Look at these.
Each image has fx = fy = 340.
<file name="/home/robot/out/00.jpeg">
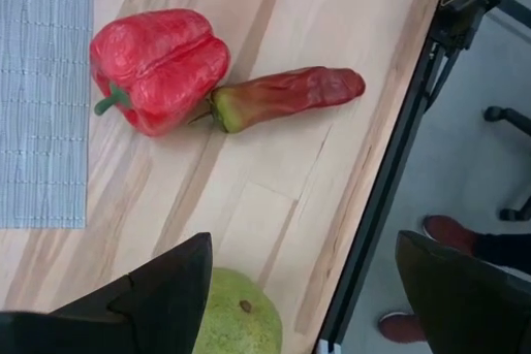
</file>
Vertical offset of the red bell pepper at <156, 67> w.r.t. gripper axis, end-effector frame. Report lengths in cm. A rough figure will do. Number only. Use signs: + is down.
-6
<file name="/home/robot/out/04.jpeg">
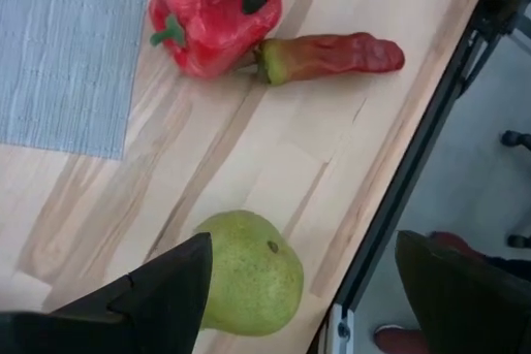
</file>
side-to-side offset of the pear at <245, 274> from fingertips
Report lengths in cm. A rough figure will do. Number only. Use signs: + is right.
-3
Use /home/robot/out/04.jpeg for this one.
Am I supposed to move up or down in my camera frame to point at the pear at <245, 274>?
down
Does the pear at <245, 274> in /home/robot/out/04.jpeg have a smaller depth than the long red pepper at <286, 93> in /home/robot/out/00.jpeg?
yes
